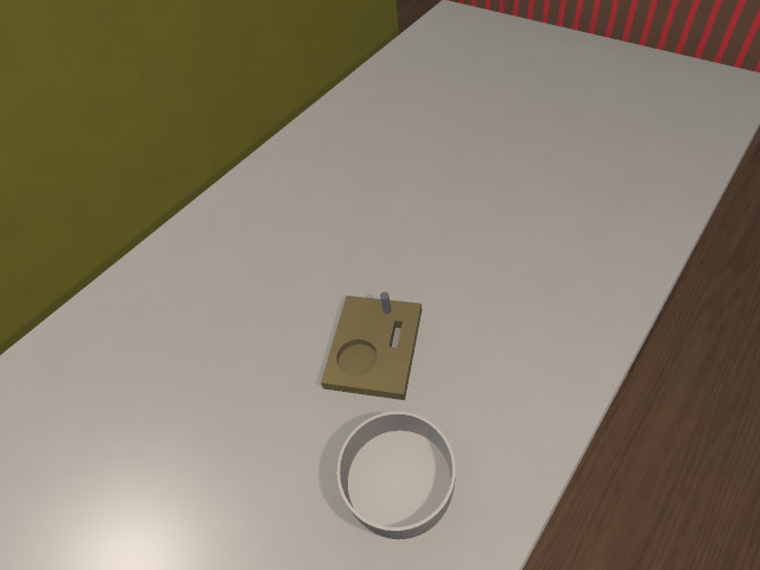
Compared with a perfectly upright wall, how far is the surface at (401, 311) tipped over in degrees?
90 degrees
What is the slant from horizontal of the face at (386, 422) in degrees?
88 degrees
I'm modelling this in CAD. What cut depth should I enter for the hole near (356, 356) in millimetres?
11 mm
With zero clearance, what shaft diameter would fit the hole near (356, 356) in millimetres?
45 mm
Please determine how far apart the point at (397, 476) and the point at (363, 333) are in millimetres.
161 mm
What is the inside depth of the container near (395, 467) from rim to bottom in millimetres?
36 mm
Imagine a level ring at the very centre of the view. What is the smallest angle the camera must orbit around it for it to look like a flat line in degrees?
52 degrees
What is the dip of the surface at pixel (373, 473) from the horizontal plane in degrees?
0 degrees
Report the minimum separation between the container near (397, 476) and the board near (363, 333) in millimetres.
33 mm
